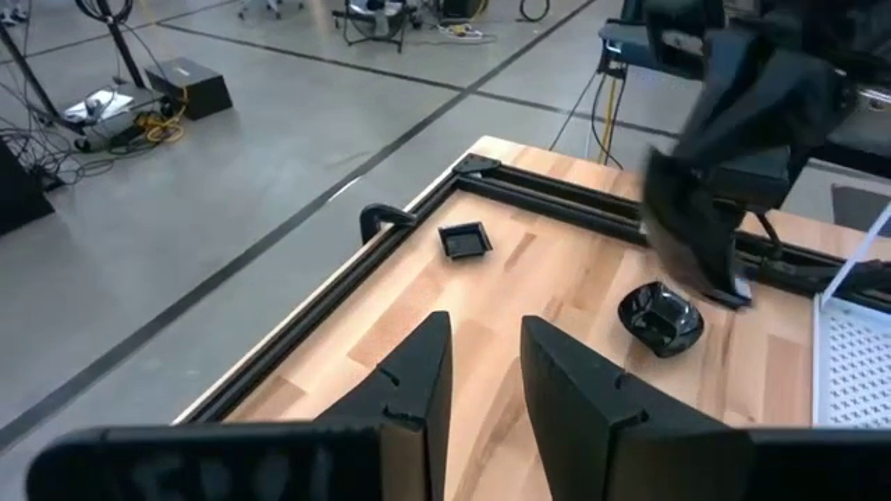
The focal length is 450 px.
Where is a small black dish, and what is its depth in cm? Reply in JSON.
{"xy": [660, 317], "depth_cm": 48.7}
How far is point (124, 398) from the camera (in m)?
1.415
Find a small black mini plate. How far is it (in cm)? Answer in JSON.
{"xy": [465, 238], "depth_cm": 61.3}
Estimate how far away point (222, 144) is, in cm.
267.4
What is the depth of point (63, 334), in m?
1.616
